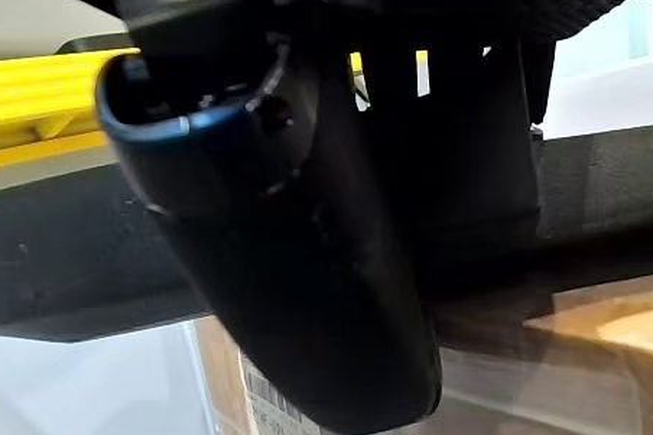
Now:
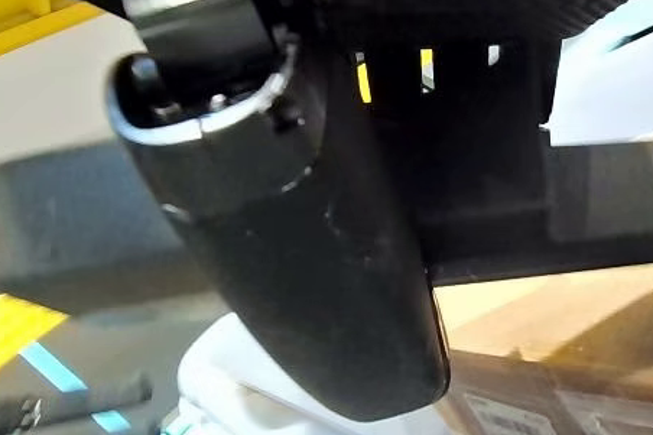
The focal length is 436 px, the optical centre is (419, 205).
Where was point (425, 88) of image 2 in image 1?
moved
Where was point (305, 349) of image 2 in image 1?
on the gripper
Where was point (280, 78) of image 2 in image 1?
moved
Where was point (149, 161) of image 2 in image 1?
on the gripper
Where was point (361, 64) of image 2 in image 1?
moved
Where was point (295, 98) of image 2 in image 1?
on the gripper
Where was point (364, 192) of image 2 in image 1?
on the gripper
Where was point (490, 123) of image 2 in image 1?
moved
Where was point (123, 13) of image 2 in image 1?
on the gripper
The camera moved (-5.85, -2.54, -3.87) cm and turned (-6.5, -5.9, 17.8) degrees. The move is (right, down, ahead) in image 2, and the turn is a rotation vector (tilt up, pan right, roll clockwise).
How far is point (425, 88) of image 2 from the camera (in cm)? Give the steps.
In image 1: it moved, so can't triangulate
Estimated depth ~ 9.0 cm
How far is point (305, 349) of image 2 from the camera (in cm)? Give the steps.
In image 1: it moves with the camera, so can't triangulate
Estimated depth ~ 7.7 cm
